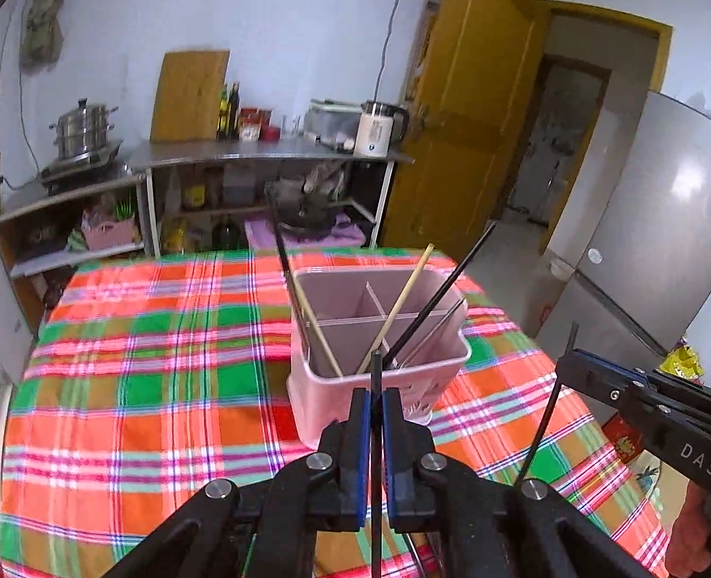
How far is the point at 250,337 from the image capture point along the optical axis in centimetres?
37.5

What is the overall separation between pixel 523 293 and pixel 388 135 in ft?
4.897

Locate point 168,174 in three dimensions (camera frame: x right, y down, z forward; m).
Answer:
(-0.838, -0.521, 1.218)

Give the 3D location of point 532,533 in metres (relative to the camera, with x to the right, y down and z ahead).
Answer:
(0.036, 0.051, 0.046)

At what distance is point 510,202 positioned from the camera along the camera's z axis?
3.361m

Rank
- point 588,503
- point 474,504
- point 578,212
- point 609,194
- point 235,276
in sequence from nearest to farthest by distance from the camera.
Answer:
1. point 474,504
2. point 588,503
3. point 235,276
4. point 609,194
5. point 578,212

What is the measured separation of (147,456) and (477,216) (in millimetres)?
2146

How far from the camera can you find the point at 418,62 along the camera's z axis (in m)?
1.374

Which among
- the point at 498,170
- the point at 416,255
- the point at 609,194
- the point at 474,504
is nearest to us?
the point at 474,504

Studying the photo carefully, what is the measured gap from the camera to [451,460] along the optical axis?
0.075m

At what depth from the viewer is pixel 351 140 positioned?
136.8 centimetres

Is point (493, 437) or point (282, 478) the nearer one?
point (282, 478)

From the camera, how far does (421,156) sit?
1.532m

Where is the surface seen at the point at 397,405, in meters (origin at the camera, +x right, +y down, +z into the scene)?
(0.014, 0.039, 0.104)

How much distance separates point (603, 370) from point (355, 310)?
227 mm

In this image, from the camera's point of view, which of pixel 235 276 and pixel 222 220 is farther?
pixel 222 220

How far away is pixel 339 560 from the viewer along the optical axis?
198mm

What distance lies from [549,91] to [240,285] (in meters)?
3.792

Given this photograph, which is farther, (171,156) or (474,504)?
(171,156)

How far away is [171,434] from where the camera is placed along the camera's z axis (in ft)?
0.847

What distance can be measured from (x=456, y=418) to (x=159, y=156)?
1.281 m

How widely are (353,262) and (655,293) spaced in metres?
0.987

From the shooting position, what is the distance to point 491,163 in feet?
5.844
